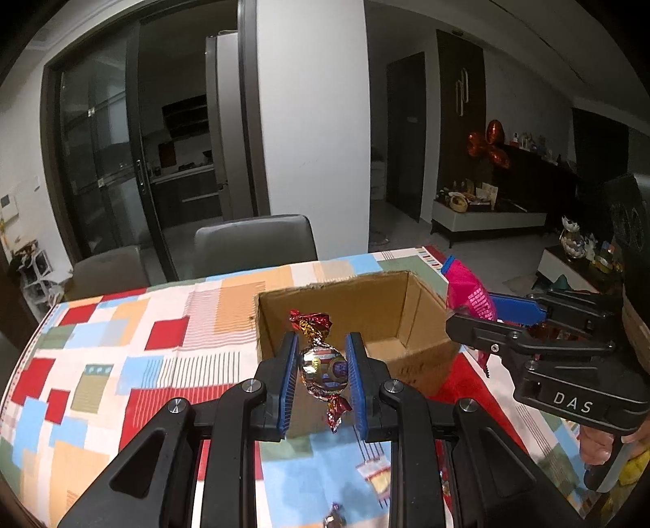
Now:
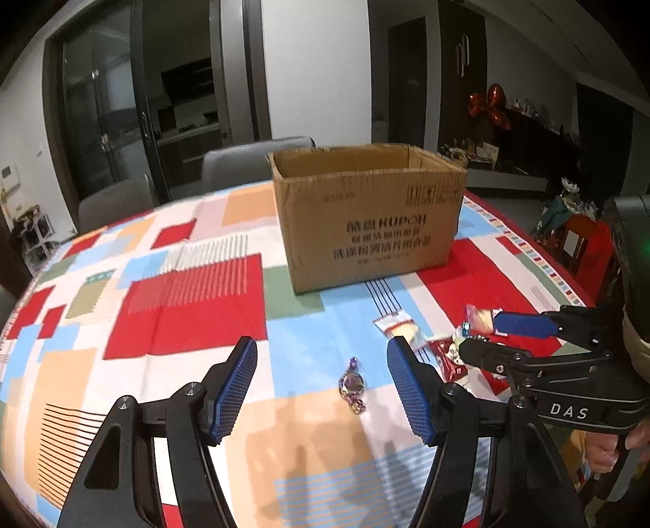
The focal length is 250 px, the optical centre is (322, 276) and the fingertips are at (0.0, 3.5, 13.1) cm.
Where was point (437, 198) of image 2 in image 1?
[429, 368]
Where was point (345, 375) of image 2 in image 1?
[328, 519]
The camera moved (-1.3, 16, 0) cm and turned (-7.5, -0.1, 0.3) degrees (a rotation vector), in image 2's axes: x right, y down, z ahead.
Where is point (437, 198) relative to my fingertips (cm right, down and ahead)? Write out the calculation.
Match in image 1: (429, 368)
Lens distortion: too large to triangulate
Estimated depth: about 26.5 cm
Right of the camera: about 13.7 cm
Down from the camera: about -9.3 cm
Offset = (right, down, depth) - fingertips = (13.7, -9.3, 26.5) - (0.0, 3.5, 13.1) = (13.7, -12.8, 13.4) cm
If I closed now, would that point be between the fingertips? no
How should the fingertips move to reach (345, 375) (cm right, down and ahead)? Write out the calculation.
Match in image 1: (328, 519)
Lens distortion: too large to triangulate
Estimated depth: about 21.8 cm
Right of the camera: about 2.2 cm
Down from the camera: about 9.2 cm
Offset = (right, down, depth) - fingertips = (2.2, 9.2, 21.8) - (0.0, 3.5, 13.1) = (2.2, 5.7, 8.7) cm
If I closed now, would that point be between the fingertips? no
